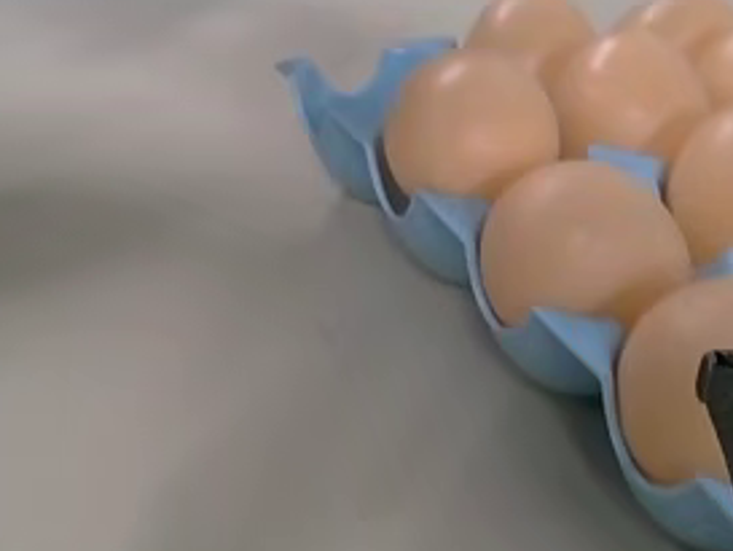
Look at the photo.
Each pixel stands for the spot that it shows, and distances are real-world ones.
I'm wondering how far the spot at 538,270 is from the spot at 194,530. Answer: 3.3 inches
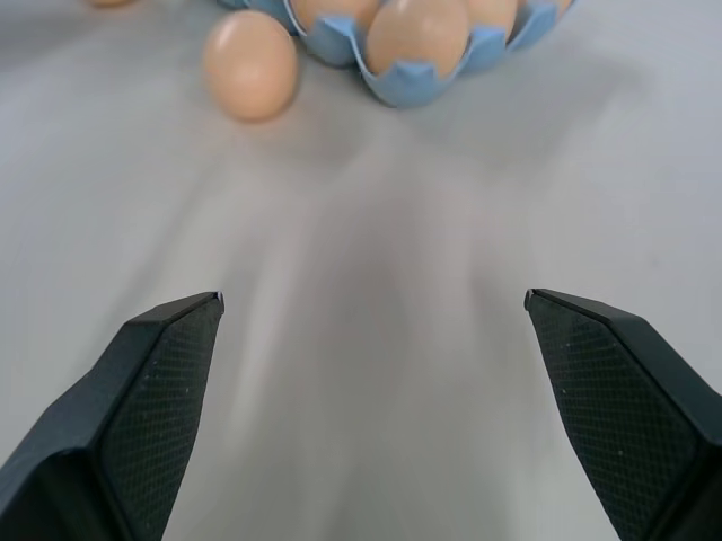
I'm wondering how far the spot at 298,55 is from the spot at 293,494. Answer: 7.5 inches
